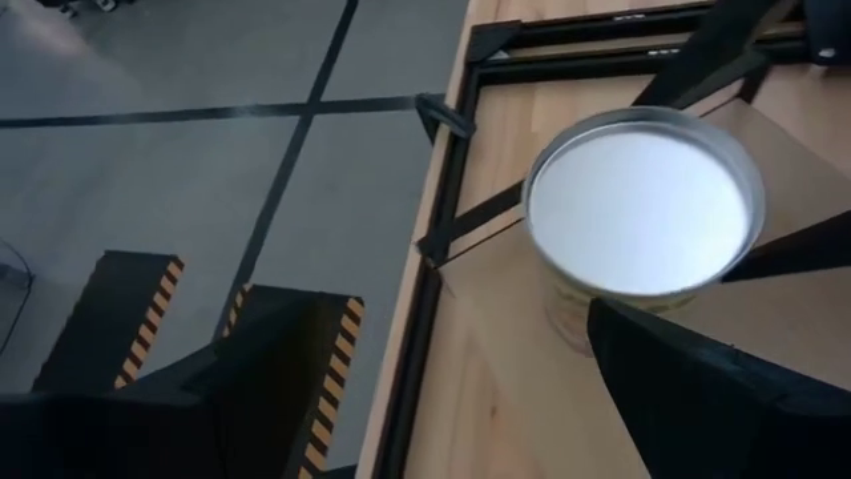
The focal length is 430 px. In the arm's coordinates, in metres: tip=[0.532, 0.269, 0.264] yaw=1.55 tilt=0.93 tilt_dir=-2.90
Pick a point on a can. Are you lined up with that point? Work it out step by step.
Can: pixel (645, 192)
Where the gripper would land if it went straight down: (530, 401)
Gap right in the picture ≈ 0.054 m
Gap up in the picture ≈ 0.044 m
Picture right, in the arm's axes = (cos(yaw), sin(yaw)) = (cos(1.55), sin(1.55)) = (0.021, 1.000)
Picture up, in the arm's axes = (-sin(yaw), cos(yaw)) = (-1.000, 0.021)
Move = gap right * picture right + gap up * picture up = 0.054 * (0.021, 1.000) + 0.044 * (-1.000, 0.021) = (-0.043, 0.055) m
Target = tip + move = (0.532, 0.269) + (-0.043, 0.055) = (0.489, 0.324) m
Distance to move = sqrt((-0.043)^2 + 0.055^2) = 0.070 m
Lined up (within 0.02 m)? 0.070 >= 0.02, so no
